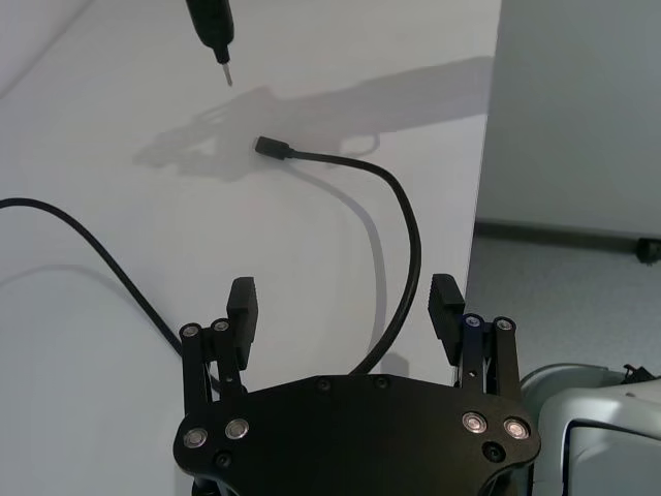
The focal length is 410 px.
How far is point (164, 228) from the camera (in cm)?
30.0
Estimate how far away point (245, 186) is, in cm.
32.3
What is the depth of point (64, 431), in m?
0.210
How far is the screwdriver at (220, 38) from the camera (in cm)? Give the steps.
Actual span ≈ 2.2 cm
Endpoints: (204, 44), (234, 34)
Span in the image = √((234 - 204)² + (44 - 34)²) = 32 px
Distance from the camera = focal length × actual span / span in the image = 410 × 2.2 / 32 = 28.2 cm
